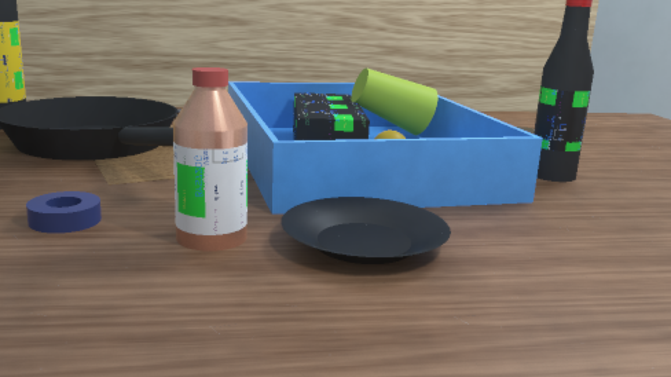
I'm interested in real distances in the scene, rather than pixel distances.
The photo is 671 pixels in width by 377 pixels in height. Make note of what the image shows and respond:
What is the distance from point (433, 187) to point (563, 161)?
0.219 m

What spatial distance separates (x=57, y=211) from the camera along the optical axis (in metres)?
0.581

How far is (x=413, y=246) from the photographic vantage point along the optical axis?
57.8 cm

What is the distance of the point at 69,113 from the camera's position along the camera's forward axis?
3.187 feet

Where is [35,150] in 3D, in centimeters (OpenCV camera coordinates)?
(-37.9, -4.8, 80.7)

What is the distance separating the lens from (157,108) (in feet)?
3.190

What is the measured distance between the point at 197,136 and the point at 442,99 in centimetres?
50.0

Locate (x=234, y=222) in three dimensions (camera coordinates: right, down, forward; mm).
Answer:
(-89, 30, 563)

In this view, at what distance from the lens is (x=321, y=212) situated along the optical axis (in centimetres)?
63.1

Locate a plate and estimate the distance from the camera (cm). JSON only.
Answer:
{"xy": [365, 229], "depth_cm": 61.9}

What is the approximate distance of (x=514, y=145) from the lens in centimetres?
70.7

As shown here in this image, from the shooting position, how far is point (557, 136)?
808mm

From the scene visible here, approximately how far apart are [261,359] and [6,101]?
73.7 centimetres

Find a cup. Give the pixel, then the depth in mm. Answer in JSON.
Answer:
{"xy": [395, 99], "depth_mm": 925}

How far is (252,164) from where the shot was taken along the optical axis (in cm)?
78.0
